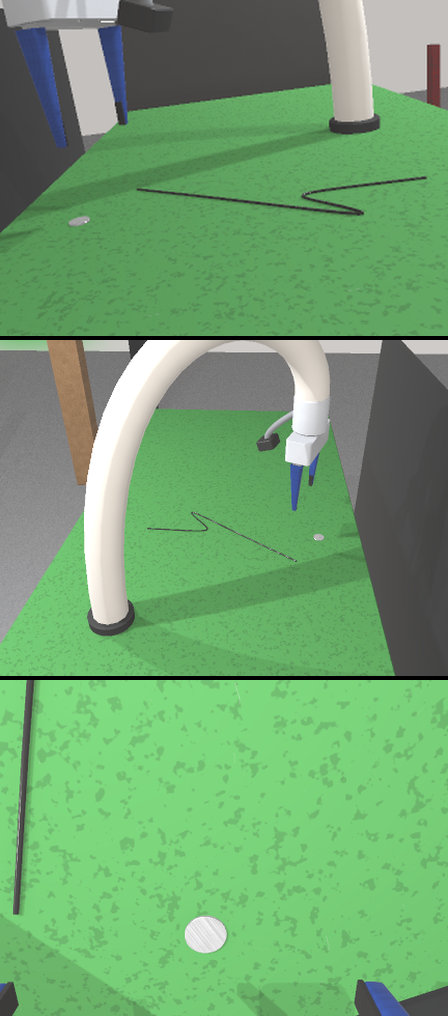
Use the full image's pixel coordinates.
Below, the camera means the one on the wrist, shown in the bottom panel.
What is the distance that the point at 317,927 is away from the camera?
24.9 cm

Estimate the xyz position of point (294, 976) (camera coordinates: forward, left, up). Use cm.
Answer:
(26.1, -4.5, -8.2)

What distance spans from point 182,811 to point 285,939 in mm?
103

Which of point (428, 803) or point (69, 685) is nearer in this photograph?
point (69, 685)

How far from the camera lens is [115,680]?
194 millimetres

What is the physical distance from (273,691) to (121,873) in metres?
0.127

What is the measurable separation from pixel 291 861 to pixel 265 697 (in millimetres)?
90

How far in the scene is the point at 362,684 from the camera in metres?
0.202

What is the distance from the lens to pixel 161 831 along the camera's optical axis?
8.76 inches

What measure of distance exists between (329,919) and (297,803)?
77 millimetres

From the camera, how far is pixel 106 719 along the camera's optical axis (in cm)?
20.1

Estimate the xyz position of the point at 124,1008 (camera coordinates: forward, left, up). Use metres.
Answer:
(0.264, 0.065, -0.105)

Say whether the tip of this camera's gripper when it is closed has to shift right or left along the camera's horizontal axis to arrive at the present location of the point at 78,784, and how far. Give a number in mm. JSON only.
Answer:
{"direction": "left", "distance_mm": 64}

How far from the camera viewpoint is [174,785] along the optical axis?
0.214m

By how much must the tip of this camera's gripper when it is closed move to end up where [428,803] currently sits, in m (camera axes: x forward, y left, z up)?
(0.095, -0.124, 0.071)

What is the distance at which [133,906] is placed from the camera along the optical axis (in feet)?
0.780

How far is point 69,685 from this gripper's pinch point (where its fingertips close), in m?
0.154

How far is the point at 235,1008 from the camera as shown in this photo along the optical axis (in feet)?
0.880

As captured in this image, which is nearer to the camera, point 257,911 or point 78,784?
point 78,784

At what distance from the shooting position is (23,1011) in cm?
26.1

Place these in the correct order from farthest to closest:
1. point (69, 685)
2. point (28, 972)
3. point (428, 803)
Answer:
point (28, 972) → point (428, 803) → point (69, 685)

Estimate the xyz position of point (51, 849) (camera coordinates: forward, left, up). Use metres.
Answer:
(0.223, 0.096, -0.001)

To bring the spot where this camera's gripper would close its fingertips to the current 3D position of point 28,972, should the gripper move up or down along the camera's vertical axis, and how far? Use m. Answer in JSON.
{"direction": "down", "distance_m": 0.032}

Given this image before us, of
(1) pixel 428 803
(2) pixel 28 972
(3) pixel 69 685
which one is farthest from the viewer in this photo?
(2) pixel 28 972

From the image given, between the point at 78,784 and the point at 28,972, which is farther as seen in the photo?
the point at 28,972

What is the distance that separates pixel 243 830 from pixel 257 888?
0.122ft

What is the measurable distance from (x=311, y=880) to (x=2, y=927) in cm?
18.6
